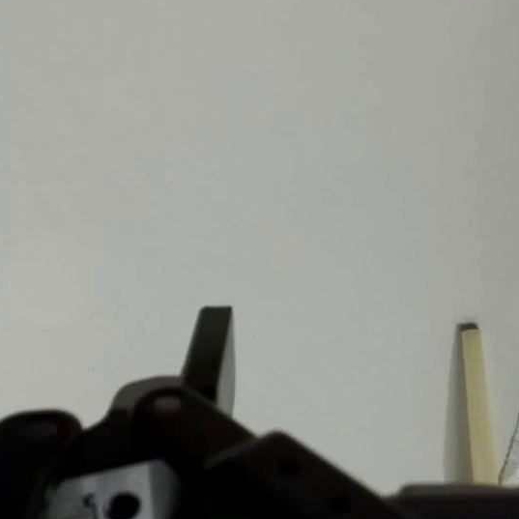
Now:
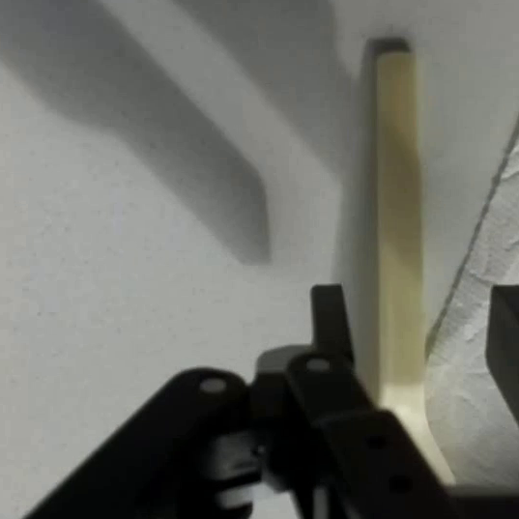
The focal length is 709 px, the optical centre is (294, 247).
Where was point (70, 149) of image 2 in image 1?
[311, 383]
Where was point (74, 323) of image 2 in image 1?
hidden
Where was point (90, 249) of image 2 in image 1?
[319, 434]
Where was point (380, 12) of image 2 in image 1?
[461, 310]
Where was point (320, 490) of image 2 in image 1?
on the gripper
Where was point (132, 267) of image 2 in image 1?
[340, 442]
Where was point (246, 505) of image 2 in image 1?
on the gripper
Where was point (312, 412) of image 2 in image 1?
on the gripper
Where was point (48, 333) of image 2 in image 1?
hidden
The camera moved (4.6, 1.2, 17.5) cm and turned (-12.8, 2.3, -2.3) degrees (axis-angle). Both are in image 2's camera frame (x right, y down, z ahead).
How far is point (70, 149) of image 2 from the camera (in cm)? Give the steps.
Match in image 1: (311, 383)
Lens distortion: small
With the camera's turn undone = (311, 383) rotated by (12.8, -2.3, 2.3) degrees = (280, 223)
Disparity in x = 280 − 70 = 210 px
Pixels from centre = 280 − 294 = -14 px
Depth = (focal length × move right − pixels from centre × move ahead) ÷ disparity = (709 × 4.6 − (-14) × 17.5) ÷ 210 = (3261.4 − (-245)) ÷ 210 = 3506.4 ÷ 210 = 16.7 cm
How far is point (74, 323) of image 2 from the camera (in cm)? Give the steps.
Match in image 1: hidden, so can't triangulate
Depth by eye ≈ 18.0 cm
